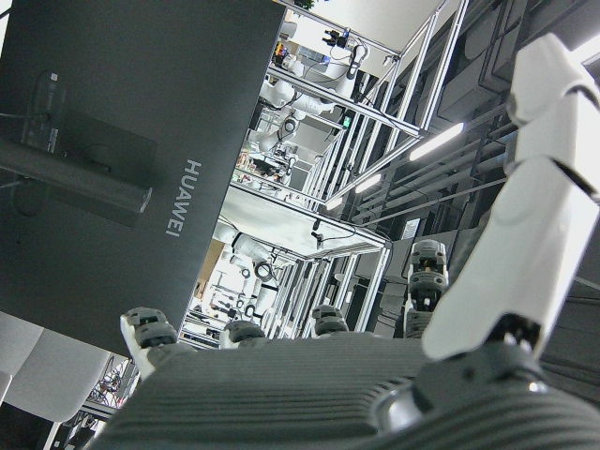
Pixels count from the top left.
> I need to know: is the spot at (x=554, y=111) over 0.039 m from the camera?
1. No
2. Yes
2
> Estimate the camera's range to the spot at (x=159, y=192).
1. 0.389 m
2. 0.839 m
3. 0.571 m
3
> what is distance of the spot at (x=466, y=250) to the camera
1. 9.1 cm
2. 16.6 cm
1
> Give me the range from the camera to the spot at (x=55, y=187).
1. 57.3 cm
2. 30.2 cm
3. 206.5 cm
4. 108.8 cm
1
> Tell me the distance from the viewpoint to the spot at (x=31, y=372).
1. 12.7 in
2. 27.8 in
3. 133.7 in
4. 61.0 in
4
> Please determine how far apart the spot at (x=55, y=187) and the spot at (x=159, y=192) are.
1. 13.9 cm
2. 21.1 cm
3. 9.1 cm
1
